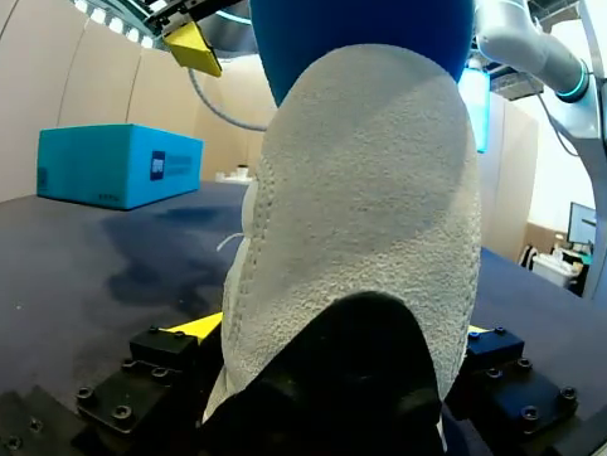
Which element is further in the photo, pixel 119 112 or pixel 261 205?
pixel 119 112

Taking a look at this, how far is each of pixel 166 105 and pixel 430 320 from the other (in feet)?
9.037

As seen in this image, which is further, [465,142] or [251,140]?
[251,140]

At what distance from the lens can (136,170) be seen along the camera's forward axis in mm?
380

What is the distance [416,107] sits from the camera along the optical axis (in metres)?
0.059

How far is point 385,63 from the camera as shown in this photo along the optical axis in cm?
5.9

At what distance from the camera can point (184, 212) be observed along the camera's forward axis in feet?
1.384

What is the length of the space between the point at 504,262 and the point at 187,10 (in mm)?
508

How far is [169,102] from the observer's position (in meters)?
2.141

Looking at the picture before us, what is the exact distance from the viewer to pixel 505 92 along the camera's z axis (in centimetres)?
262.1

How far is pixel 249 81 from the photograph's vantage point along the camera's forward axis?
87.22 inches

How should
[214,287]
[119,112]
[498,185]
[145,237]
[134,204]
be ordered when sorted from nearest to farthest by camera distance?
[214,287]
[145,237]
[134,204]
[119,112]
[498,185]

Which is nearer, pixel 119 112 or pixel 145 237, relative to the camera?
pixel 145 237

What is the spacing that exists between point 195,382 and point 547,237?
3.041 m

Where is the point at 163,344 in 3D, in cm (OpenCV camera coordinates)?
(-4.3, 3.5, 6.6)

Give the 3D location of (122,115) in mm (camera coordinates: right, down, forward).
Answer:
(-1672, -978, 1850)

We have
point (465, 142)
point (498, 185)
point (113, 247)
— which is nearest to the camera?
point (465, 142)

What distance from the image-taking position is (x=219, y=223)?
1.283 feet

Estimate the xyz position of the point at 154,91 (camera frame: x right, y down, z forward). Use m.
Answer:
(-1.448, -1.251, 1.990)

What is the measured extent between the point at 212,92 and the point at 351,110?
9.050ft

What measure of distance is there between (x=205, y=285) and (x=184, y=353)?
0.460 ft

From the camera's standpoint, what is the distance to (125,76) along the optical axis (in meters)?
1.700

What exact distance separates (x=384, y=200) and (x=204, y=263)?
215 mm
